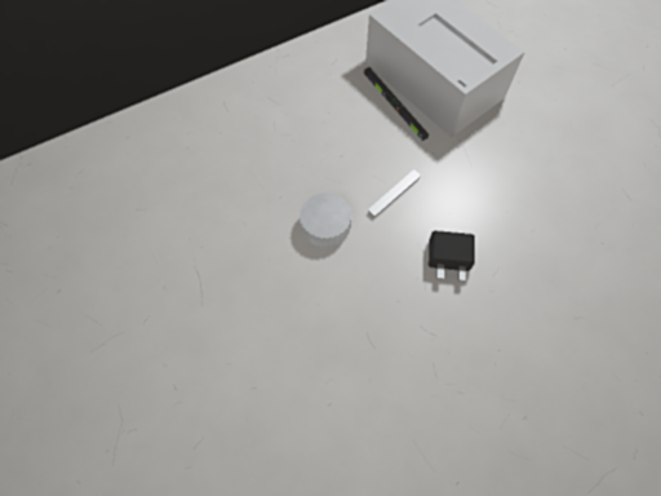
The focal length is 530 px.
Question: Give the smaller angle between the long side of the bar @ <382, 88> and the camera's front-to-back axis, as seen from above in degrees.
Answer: Around 32°

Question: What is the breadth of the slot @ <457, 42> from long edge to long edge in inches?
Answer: Around 1.2 inches

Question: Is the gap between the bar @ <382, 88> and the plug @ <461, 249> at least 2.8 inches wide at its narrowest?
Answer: Yep

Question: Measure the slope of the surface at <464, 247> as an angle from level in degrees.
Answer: Around 0°

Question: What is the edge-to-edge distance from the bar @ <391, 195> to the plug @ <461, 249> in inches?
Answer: Around 2.4 inches

